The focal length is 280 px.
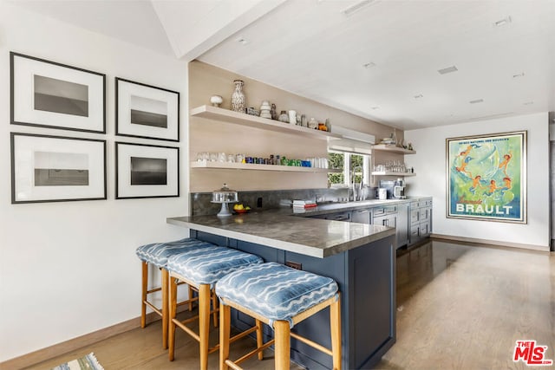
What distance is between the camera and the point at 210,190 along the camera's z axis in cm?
285

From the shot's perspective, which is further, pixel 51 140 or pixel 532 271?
pixel 532 271

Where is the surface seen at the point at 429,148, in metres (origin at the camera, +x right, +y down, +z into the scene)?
(3.28, -0.78, 6.07)

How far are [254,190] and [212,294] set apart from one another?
125 cm

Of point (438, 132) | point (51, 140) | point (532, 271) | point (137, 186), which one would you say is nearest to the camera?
point (51, 140)

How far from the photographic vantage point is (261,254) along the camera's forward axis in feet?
6.77

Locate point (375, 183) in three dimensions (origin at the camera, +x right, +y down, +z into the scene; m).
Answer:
(1.92, -0.03, 5.51)

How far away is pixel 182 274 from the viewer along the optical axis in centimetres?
176

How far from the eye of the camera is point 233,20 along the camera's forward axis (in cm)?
192

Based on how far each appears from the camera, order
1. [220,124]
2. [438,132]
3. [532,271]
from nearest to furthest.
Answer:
[220,124] < [532,271] < [438,132]

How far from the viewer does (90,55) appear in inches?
84.0

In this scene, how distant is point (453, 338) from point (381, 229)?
114cm

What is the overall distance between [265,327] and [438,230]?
5.21m

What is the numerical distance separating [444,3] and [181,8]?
1.88 meters

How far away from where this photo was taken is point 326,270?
167 cm

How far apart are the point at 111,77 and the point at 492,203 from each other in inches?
248

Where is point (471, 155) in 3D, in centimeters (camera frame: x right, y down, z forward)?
(379, -58, 552)

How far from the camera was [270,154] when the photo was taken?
3451 mm

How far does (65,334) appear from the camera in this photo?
2029 millimetres

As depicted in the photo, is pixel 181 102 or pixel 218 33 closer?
pixel 218 33

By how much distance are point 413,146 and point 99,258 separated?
20.4ft

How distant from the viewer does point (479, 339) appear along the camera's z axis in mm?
2141

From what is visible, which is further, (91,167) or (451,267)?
(451,267)
